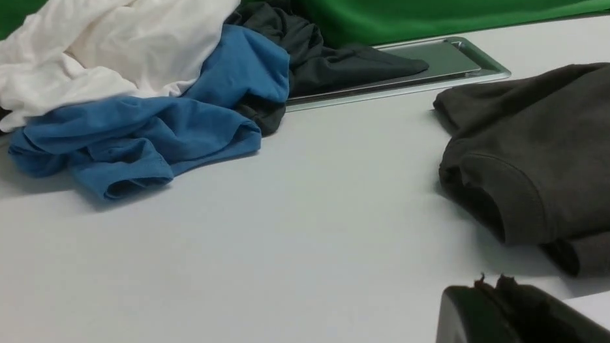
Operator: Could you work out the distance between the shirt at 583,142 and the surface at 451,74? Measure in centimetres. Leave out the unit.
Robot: 21.5
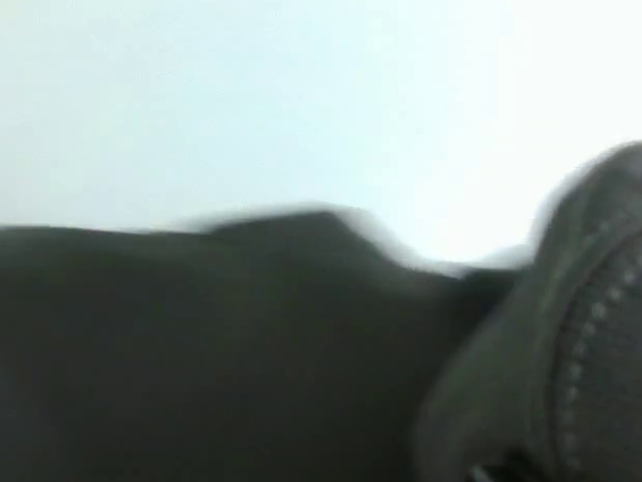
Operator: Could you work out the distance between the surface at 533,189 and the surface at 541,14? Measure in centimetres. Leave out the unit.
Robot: 6.9
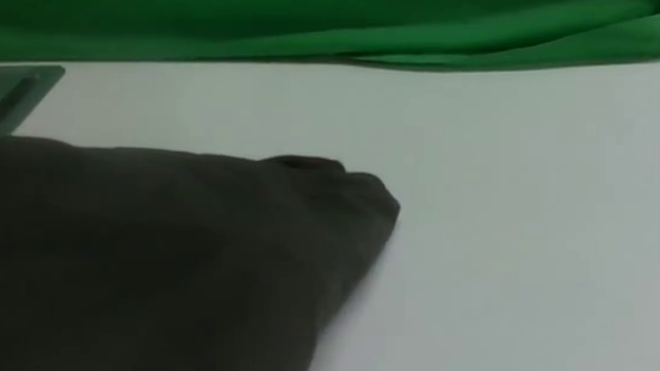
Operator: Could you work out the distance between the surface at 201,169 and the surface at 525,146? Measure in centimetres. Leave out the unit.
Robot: 17.7
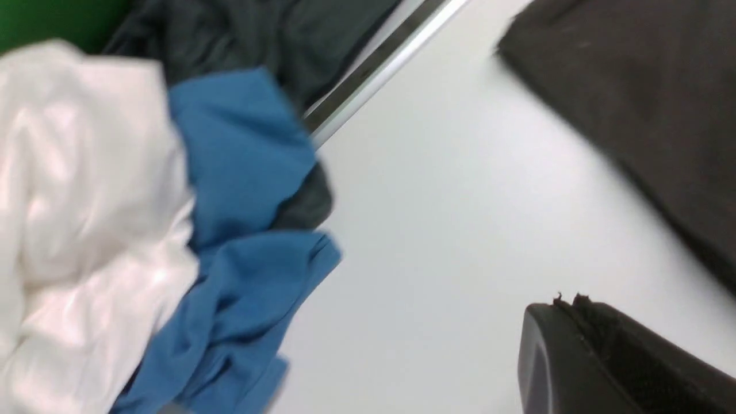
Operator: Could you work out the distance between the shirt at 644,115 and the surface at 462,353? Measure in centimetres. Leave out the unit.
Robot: 16.3
